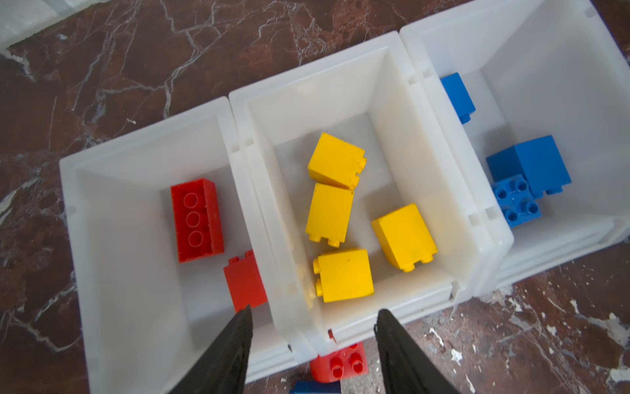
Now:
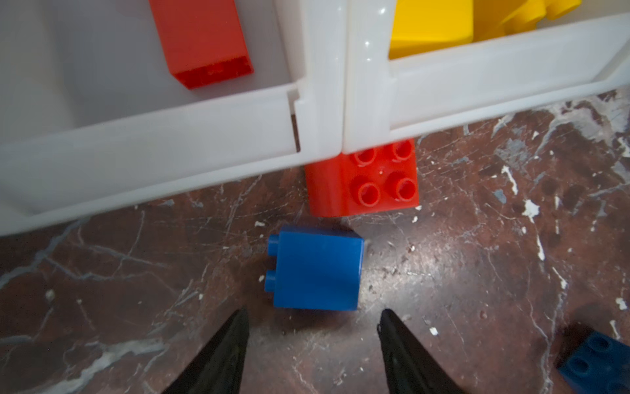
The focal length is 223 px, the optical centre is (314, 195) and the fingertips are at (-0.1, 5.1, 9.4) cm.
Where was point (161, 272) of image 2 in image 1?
out of view
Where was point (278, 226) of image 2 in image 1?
[294, 381]
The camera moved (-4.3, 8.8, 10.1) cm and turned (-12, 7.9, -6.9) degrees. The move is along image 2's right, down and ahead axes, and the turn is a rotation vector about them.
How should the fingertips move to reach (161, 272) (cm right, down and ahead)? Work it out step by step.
In image 1: out of view, so can't triangulate
Estimated depth ≈ 10.8 cm
Right of the camera ≈ -7.4 cm
Down from the camera ≈ 3.5 cm
From the fingertips = (right, down, depth) - fingertips = (-7.4, 3.5, 10.8) - (-0.1, 5.1, 9.4) = (-7.3, -1.6, 1.4) cm
Between the fingers? no
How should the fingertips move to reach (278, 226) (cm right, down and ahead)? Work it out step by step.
In image 1: (294, 381)
Lens distortion: small, but non-square pixels can throw off triangulation
Estimated depth ≈ 11.2 cm
Right of the camera = (x - centre x) × depth / focal length = (278 - 314) × 11.2 / 223 = -1.8 cm
Down from the camera = (y - centre y) × depth / focal length = (226 - 195) × 11.2 / 223 = 1.6 cm
From the fingertips = (right, down, depth) - fingertips = (-1.8, 1.6, 11.2) - (-0.1, 5.1, 9.4) = (-1.7, -3.5, 1.8) cm
Between the fingers? no
